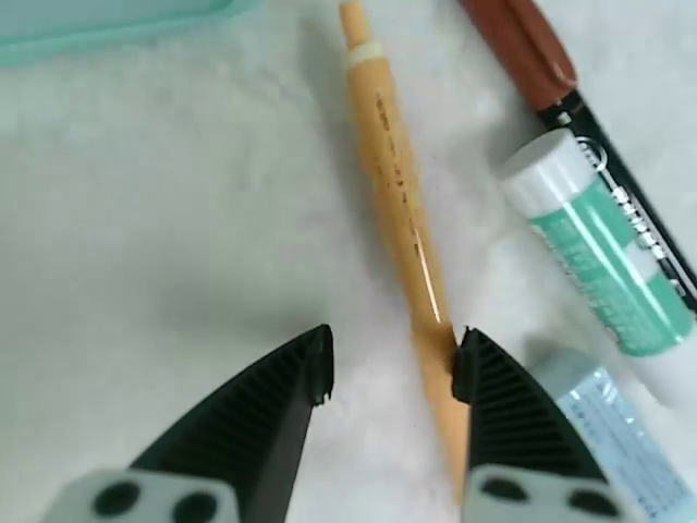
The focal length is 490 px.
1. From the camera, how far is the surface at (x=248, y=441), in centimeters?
8.8 centimeters.
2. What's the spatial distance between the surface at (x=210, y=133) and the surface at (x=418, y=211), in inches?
2.2 inches.
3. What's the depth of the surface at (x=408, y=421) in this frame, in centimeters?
14.0 centimeters.
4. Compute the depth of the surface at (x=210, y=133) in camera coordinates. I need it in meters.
0.121 meters.
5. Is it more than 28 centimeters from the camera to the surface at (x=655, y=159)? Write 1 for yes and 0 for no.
0
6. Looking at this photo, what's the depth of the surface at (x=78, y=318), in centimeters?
11.7 centimeters.
